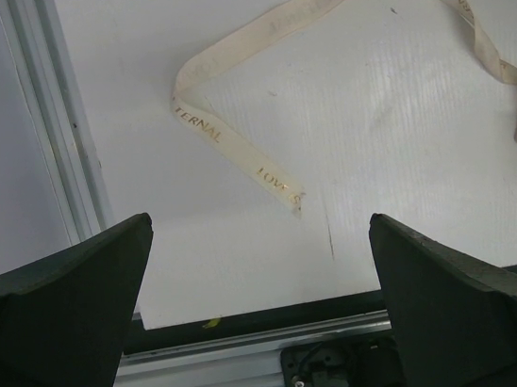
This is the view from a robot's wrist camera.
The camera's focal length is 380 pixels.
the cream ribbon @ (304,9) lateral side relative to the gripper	right
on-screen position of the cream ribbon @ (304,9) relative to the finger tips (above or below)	above
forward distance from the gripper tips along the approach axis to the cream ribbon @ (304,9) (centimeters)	24.4
